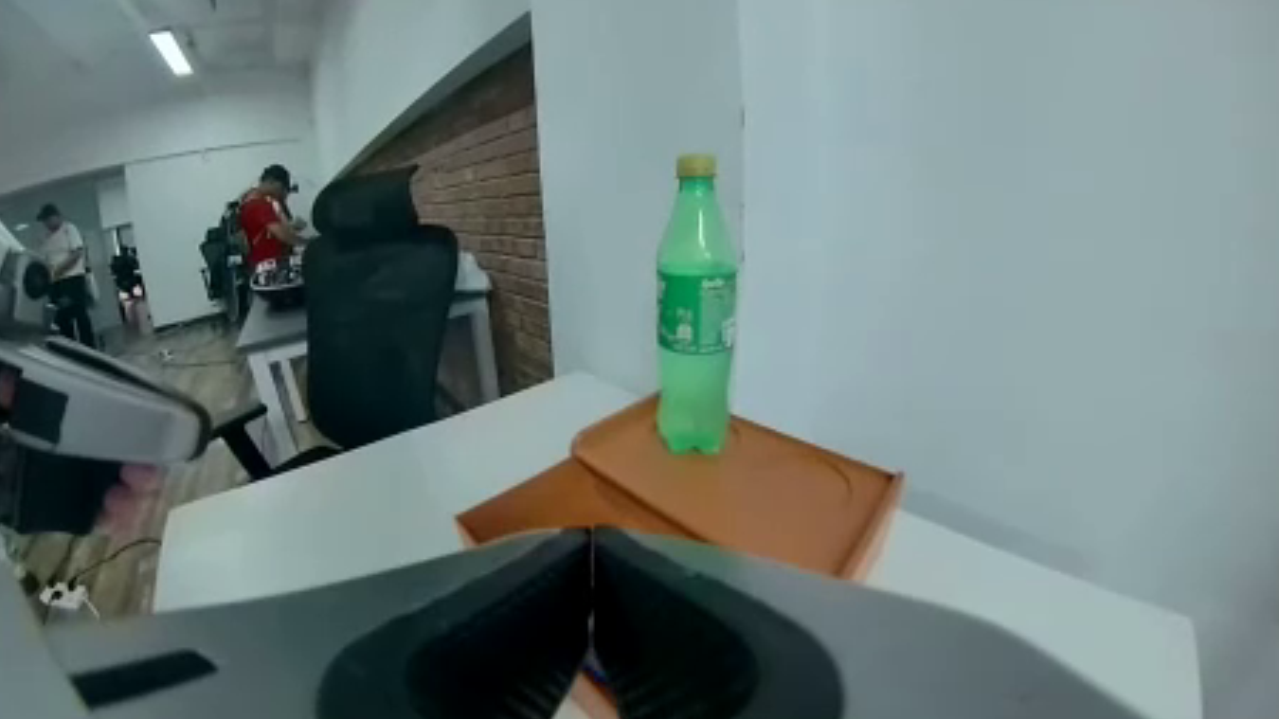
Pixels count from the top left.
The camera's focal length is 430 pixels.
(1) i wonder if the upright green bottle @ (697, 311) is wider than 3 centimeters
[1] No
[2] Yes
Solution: 2
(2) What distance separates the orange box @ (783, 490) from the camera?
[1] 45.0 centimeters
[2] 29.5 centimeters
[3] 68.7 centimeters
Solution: 2
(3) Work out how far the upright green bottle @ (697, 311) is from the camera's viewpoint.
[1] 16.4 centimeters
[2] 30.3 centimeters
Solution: 2
